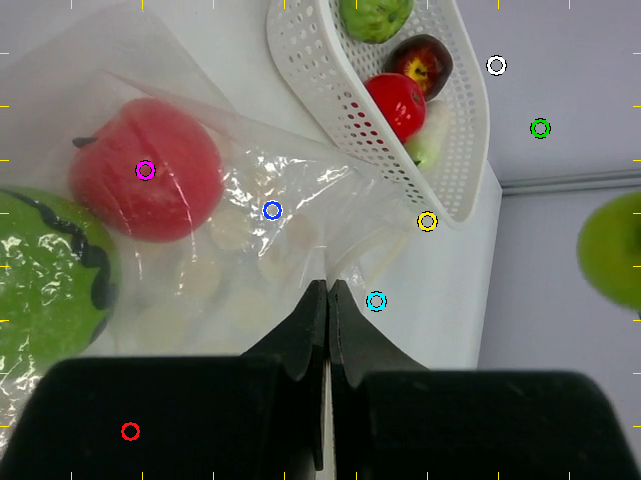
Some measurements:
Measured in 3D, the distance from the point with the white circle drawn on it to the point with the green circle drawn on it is 175 mm.
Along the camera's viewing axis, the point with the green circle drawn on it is 726 mm out.
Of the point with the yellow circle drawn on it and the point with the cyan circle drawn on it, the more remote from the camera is the point with the yellow circle drawn on it.
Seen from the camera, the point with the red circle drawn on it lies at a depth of 31 mm.
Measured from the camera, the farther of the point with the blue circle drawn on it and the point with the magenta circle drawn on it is the point with the blue circle drawn on it.
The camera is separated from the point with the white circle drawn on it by 627 mm.
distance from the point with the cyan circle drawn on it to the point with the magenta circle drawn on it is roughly 338 mm
